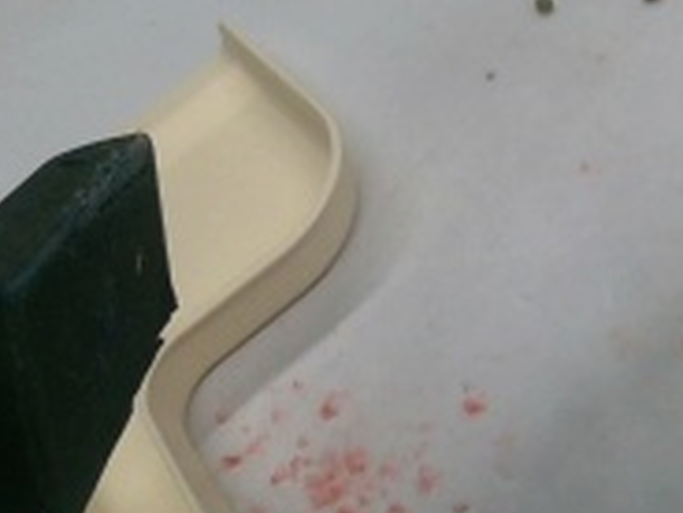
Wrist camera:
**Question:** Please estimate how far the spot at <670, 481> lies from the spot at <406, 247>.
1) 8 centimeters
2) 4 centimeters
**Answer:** 1

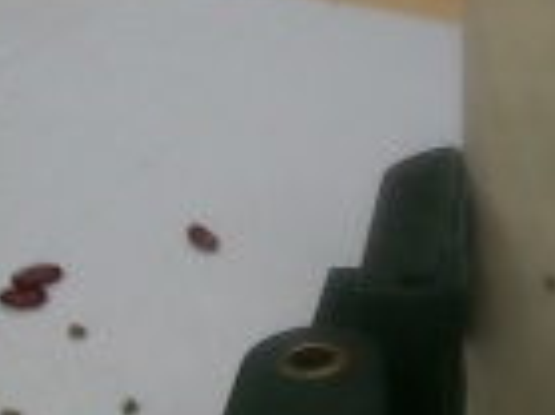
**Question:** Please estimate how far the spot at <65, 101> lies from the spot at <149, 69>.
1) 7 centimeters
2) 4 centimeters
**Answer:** 2

